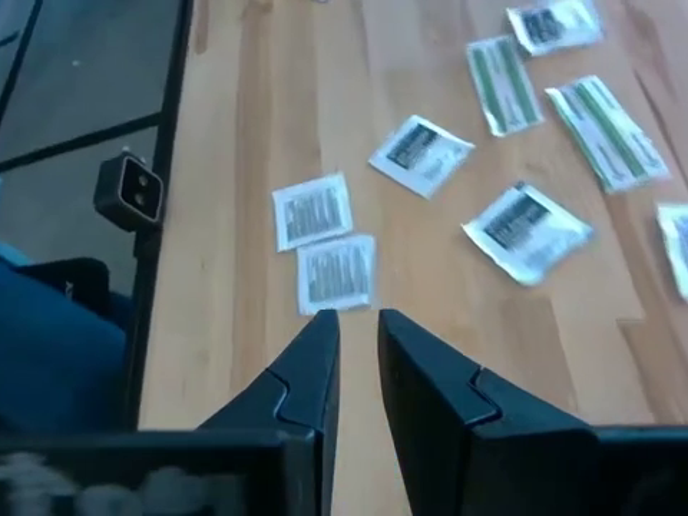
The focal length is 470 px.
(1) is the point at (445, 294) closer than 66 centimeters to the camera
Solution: Yep.
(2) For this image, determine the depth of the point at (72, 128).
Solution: About 185.5 centimeters.
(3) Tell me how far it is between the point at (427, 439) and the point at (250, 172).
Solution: roughly 33.0 centimeters
